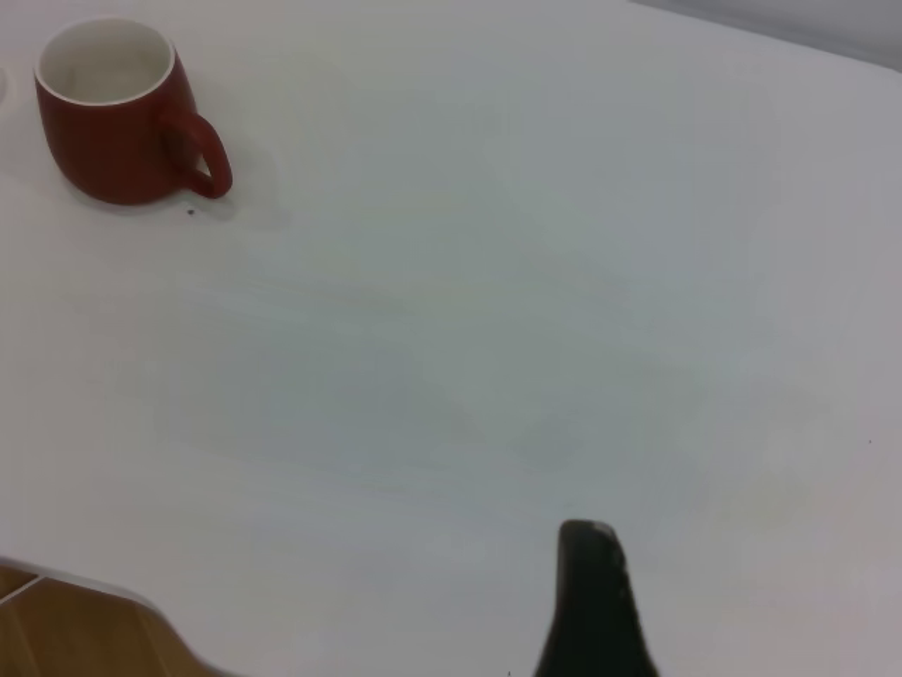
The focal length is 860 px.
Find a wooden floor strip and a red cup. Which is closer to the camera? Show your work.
Wooden floor strip: at (72, 633), depth ≈ 118.8 cm
Red cup: at (104, 119), depth ≈ 50.2 cm
Compare the depths: 50.2 < 118.8
Answer: red cup
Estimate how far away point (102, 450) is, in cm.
48.2
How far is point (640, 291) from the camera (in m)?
0.57
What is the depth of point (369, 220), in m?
0.58
